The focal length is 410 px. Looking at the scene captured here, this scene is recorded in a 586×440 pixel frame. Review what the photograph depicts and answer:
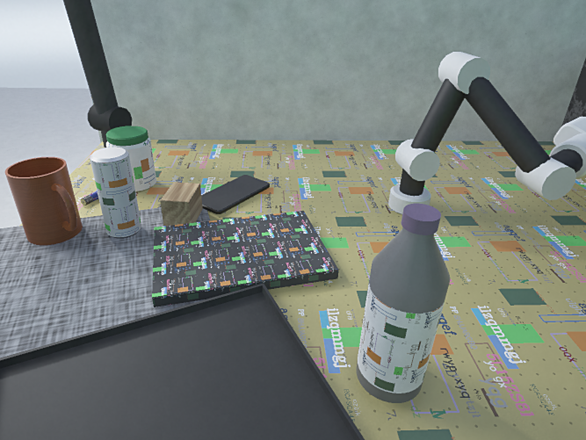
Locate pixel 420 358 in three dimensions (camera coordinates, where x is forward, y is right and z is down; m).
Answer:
(0.387, 0.117, 0.127)

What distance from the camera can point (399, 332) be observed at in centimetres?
36.8

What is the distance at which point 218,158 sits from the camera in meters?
0.93

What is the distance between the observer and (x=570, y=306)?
54.2 cm

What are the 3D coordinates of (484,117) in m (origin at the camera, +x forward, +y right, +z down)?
(0.631, 0.293, -0.157)

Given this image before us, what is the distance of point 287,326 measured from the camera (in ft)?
1.57

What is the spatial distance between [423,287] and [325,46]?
0.75 meters

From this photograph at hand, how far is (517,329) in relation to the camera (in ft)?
1.66

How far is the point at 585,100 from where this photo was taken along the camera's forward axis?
99.0 cm

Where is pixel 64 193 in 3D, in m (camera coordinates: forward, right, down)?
(0.578, -0.321, -0.037)

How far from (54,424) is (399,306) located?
0.33 meters

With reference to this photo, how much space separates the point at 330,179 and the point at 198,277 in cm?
40.1

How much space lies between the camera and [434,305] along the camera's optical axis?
35.4 centimetres

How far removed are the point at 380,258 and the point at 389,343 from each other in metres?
0.08

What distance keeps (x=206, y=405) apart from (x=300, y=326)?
14.3 cm

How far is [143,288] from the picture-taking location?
546 millimetres

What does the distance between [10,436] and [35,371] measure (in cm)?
7.1

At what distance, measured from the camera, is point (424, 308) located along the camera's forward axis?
0.35m
